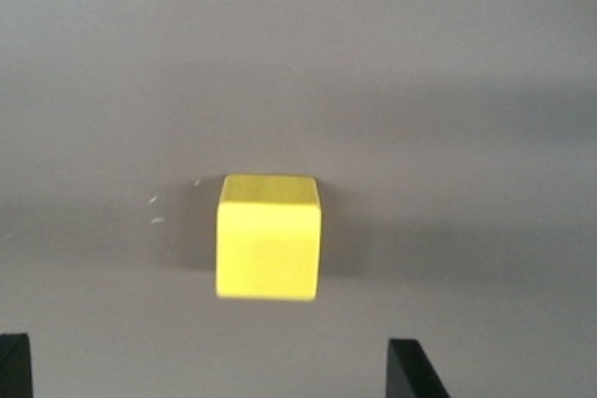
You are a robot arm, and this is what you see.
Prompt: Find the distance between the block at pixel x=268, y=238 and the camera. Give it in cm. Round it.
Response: Roughly 29 cm.

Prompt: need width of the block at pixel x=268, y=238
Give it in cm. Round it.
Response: Roughly 5 cm.

